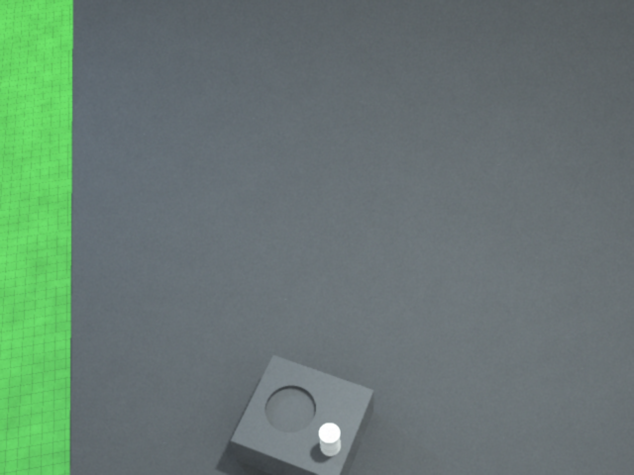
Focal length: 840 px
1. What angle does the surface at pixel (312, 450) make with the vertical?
90°
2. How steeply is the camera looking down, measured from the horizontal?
53°
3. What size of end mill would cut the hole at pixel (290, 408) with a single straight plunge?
0.052 metres
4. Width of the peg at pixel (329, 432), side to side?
0.019 metres
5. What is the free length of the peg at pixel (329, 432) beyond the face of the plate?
0.033 metres
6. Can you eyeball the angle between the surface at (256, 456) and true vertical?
0°
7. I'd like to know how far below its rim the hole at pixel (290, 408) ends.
0.007 metres
